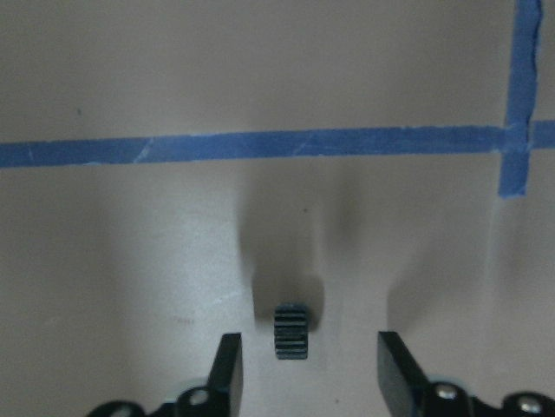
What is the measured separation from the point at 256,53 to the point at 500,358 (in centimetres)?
15.5

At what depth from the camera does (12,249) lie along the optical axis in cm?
17.3

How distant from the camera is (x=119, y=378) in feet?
0.601

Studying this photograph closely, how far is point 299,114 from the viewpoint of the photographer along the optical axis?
15.0cm

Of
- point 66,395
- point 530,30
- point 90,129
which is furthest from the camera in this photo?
point 66,395

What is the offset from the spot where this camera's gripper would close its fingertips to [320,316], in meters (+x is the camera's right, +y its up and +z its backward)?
(0.005, 0.013, -0.007)

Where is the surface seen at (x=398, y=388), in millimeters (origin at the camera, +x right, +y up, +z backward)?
(36, -55, -123)

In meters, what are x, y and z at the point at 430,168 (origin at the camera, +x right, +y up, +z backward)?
(0.056, 0.015, -0.150)

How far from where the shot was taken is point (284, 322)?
159mm

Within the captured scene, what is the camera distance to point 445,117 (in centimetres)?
14.6

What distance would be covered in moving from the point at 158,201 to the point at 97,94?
0.154ft

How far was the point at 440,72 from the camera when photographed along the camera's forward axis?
0.468 ft

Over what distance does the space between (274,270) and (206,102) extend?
71mm

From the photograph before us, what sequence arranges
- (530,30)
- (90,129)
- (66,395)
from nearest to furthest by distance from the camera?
(530,30), (90,129), (66,395)

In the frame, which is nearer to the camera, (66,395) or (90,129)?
(90,129)

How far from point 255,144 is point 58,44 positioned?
8.3cm

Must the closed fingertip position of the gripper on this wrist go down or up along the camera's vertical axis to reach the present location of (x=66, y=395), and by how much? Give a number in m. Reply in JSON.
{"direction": "down", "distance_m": 0.030}

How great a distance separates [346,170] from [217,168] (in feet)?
0.164

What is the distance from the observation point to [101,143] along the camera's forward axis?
0.522 feet

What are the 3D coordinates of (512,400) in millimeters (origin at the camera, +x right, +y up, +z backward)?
(62, -51, -106)

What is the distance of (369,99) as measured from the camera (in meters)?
0.147

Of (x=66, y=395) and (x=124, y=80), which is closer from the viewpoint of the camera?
(x=124, y=80)

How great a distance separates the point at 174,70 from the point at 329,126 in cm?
6.1

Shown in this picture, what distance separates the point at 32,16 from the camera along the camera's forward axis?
0.150 m

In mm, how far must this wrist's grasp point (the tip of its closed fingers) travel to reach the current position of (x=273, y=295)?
27

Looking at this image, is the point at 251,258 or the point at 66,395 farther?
the point at 66,395

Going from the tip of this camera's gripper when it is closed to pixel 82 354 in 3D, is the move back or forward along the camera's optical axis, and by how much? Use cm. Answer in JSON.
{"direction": "forward", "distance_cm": 2.2}
